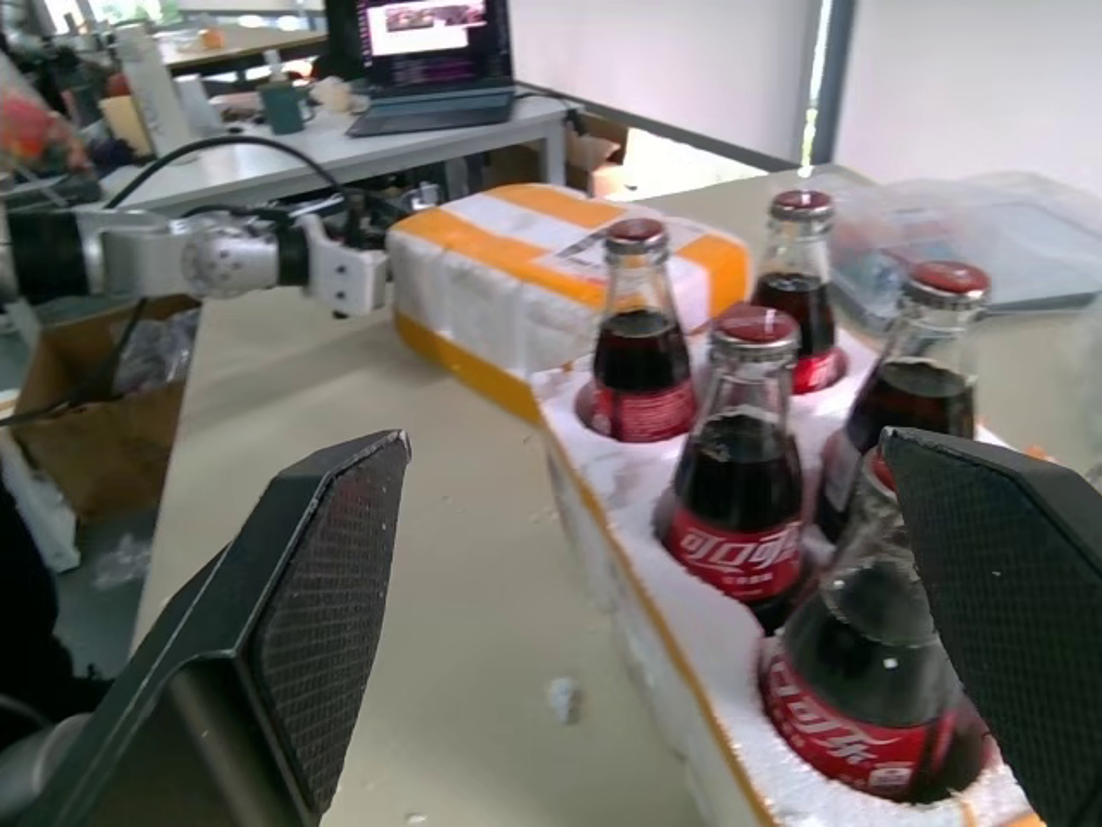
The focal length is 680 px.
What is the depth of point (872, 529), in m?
0.163
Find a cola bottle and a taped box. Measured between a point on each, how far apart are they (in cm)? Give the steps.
Cola bottle: pixel (794, 274), depth ≈ 31.3 cm
Taped box: pixel (500, 267), depth ≈ 44.8 cm
Difference across the image ≈ 14.8 cm
Depth difference = 44.8 - 31.3 = 13.5 cm
Distance = √(difference across the image² + depth difference²) = √(14.8² + 13.5²) = 20.0 cm
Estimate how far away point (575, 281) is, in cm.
42.1
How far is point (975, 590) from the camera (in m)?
0.079
